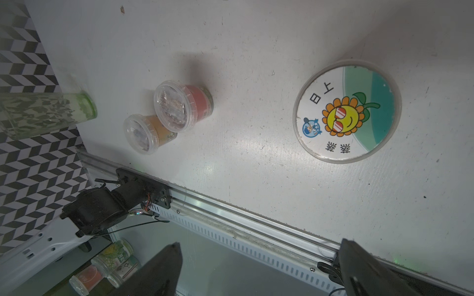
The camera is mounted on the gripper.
Query: In the image seen by the wrist camera, must the arm shift upward or downward to aim at the sunflower-lid jar located at 346,112? Tell me briefly.
Result: Up, in the image.
Query: left or right for the sunflower-lid jar located at 346,112
Tell me briefly.
Result: Hmm, right.
Query: Distance from the jaw tips to the sunflower-lid jar located at 346,112 along the approach axis? A rough figure will do. Tell me briefly.
Result: About 78 millimetres, forward only.
